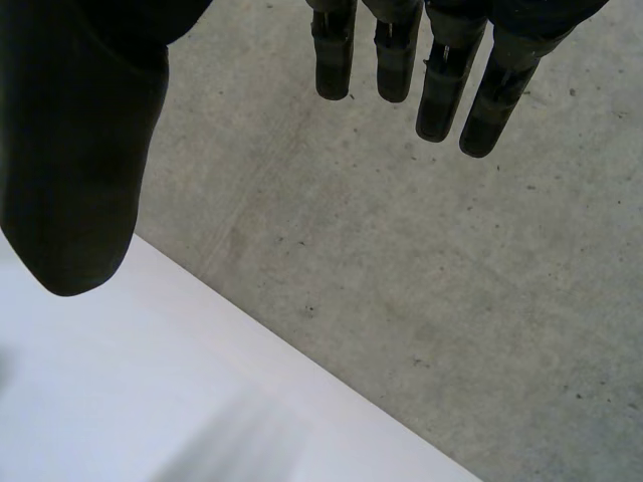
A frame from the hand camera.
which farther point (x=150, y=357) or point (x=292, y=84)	point (x=292, y=84)
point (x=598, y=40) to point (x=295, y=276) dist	60 centimetres
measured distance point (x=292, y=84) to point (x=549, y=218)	47 centimetres
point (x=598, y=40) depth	58 centimetres
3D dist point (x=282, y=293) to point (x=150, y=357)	27 centimetres
